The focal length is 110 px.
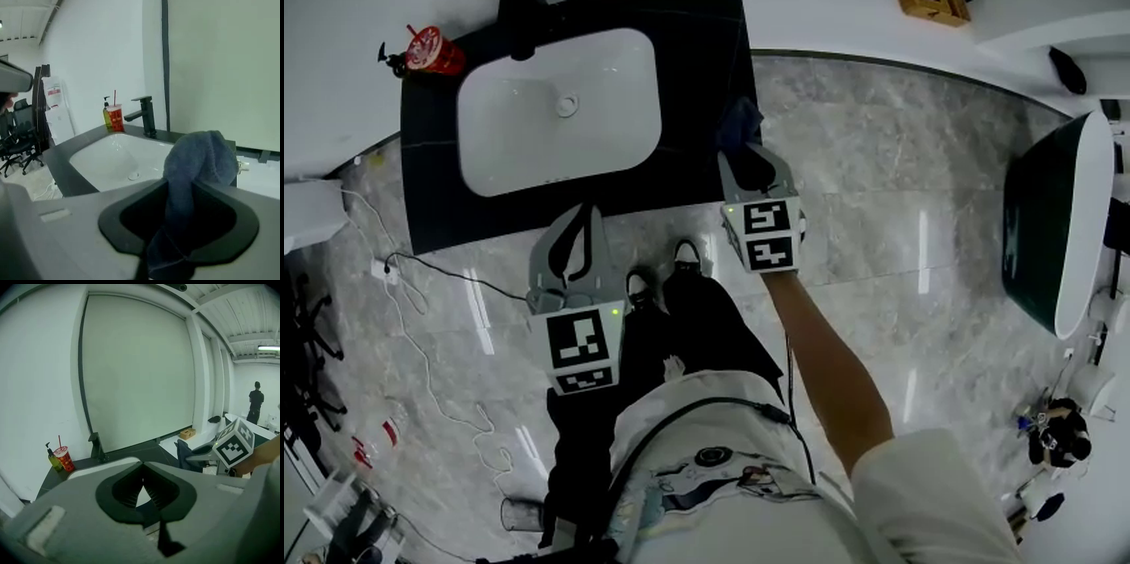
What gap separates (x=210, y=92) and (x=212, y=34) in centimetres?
34.6

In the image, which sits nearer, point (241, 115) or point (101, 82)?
point (241, 115)

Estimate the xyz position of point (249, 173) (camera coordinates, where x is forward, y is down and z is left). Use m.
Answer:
(0.483, 0.243, -0.659)

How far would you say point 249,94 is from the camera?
0.38 meters

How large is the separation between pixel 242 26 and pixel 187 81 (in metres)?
0.46

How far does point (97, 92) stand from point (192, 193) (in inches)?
44.19

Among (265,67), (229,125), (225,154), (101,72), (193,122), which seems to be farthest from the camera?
(101,72)

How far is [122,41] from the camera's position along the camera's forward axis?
2.023 ft

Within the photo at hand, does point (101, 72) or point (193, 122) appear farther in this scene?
point (101, 72)

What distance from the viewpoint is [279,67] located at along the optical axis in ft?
0.64

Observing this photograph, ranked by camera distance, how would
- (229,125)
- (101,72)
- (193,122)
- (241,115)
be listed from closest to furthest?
(241,115) < (229,125) < (193,122) < (101,72)

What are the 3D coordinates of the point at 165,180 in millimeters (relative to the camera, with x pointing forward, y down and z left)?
(101, 37, -21)

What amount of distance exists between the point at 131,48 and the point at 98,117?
73.1cm

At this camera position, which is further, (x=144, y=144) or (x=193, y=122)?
(x=193, y=122)

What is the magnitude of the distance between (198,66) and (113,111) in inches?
21.49

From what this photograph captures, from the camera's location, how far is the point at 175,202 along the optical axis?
98mm

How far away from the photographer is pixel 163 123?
84.3cm

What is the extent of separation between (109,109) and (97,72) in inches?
20.67

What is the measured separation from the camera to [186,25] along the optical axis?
43.2 centimetres

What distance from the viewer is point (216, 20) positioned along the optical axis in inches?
12.26

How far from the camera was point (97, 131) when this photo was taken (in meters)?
0.71

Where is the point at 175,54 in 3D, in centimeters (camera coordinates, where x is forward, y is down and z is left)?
(57.0, -53.5, -18.9)

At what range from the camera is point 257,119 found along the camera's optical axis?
39.6 centimetres
